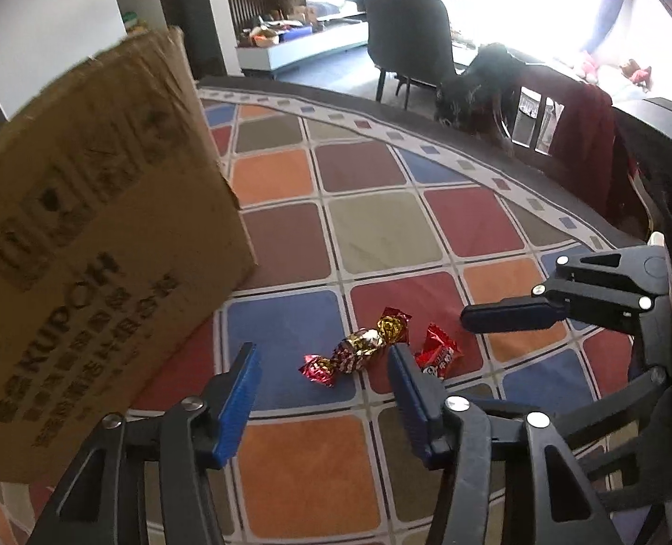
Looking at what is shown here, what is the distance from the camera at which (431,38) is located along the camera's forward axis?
81.5cm

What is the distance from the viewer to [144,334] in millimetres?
119

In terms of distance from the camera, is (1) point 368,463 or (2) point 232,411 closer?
(2) point 232,411

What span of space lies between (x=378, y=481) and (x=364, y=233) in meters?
0.154

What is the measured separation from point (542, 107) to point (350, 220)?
0.497 m

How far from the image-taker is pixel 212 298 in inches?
6.15

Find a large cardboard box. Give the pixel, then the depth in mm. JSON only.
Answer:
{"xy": [78, 257], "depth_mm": 69}

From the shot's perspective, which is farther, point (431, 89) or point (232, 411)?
point (431, 89)

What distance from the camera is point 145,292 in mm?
107

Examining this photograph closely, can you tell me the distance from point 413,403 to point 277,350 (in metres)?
0.094

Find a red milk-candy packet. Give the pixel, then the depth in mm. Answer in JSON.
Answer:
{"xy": [438, 354], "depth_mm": 134}

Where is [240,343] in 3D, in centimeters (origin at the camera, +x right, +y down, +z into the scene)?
(-5.5, 4.1, 15.7)

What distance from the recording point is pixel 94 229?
71 millimetres

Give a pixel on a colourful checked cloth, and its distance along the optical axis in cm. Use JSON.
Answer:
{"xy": [374, 234], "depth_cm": 19.6}

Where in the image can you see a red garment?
(585, 144)

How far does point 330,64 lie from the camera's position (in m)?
2.179

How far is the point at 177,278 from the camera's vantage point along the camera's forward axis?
4.80 inches

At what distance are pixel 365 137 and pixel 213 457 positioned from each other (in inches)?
10.86

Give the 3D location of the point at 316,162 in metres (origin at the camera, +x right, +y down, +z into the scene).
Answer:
(-0.016, -0.096, 0.239)

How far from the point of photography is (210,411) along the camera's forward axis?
0.071 metres

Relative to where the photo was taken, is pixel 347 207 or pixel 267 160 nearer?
pixel 347 207
